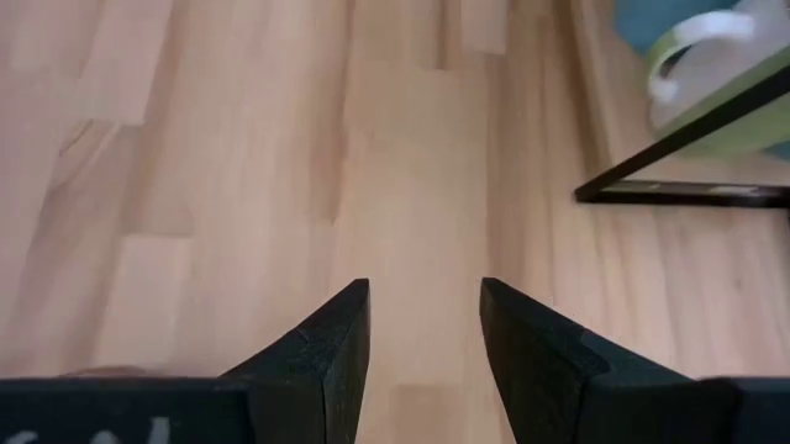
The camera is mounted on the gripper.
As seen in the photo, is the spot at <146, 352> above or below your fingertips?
below

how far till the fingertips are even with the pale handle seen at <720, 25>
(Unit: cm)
13.9

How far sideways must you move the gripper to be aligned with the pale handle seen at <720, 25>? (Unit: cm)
right 16.4

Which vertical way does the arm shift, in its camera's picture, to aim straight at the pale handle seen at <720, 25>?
up

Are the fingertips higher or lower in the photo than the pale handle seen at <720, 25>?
lower

